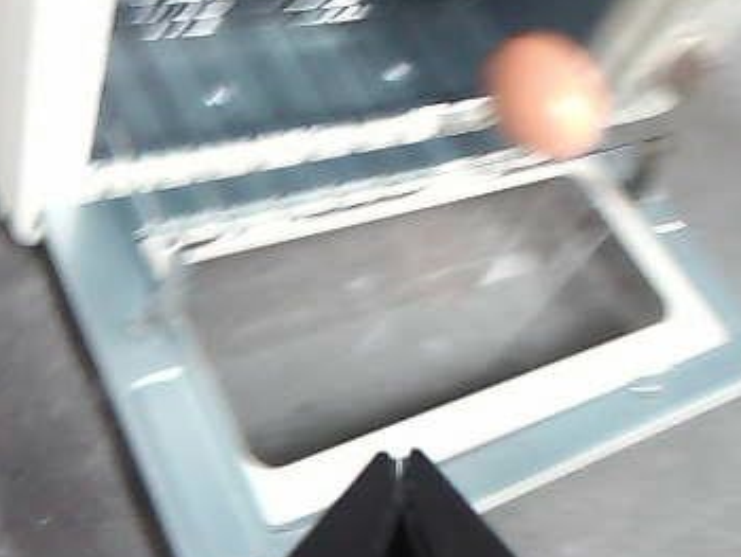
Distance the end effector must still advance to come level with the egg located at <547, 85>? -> 12.4 in
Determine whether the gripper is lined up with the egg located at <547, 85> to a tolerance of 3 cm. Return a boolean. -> false
